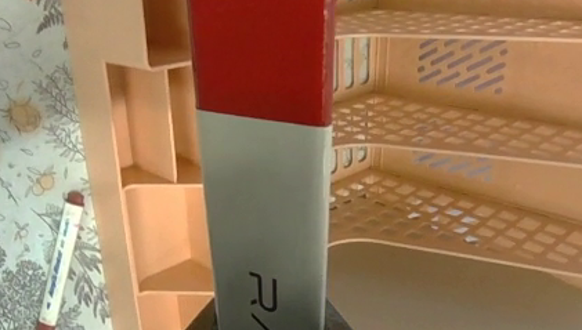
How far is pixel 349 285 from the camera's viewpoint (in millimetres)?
501

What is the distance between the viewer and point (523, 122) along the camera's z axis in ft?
1.658

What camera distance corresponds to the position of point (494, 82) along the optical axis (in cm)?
52.6

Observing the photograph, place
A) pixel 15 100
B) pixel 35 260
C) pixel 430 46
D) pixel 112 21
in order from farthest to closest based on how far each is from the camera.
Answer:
pixel 430 46 → pixel 35 260 → pixel 15 100 → pixel 112 21

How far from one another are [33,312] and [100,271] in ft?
0.178

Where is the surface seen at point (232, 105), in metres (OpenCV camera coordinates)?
(-0.008, -0.008, 0.085)

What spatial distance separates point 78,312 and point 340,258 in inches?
9.07

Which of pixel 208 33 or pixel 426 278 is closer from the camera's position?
pixel 208 33

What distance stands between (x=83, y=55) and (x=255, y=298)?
0.308 meters

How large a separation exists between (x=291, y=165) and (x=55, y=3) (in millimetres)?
334

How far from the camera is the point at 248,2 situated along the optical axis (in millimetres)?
78

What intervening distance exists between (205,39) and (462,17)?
472 mm

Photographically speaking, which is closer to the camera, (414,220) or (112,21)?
(112,21)

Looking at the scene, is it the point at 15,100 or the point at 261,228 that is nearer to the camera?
the point at 261,228

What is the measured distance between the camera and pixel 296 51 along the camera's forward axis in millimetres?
79

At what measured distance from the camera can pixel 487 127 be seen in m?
0.499

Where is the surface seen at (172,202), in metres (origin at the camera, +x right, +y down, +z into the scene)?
(-0.086, 0.027, 0.430)

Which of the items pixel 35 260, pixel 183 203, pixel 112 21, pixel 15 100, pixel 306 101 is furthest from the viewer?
pixel 183 203

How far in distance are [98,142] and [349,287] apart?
23.6 cm

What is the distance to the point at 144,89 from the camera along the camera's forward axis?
0.379m

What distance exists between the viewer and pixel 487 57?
52.6cm

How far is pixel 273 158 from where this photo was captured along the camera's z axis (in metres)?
0.087

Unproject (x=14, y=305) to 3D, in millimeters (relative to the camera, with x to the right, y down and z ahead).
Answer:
(-185, 94, 386)
